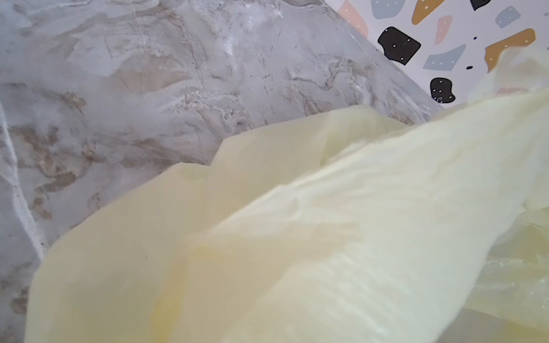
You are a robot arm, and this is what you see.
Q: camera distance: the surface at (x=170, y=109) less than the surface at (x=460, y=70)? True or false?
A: true
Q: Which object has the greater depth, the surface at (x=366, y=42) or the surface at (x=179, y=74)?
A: the surface at (x=366, y=42)
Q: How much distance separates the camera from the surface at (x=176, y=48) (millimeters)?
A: approximately 235 mm
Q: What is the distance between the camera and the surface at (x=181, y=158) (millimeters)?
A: approximately 193 mm
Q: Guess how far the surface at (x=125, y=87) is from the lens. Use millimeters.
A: approximately 190 mm
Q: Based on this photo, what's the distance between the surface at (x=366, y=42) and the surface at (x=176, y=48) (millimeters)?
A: approximately 287 mm
